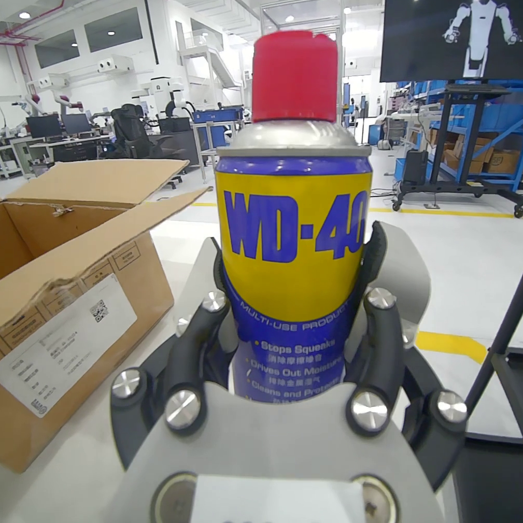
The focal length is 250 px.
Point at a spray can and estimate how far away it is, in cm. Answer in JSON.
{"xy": [293, 178], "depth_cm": 7.6}
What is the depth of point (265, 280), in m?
0.089
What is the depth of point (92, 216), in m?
0.325
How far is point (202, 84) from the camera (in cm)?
518.9
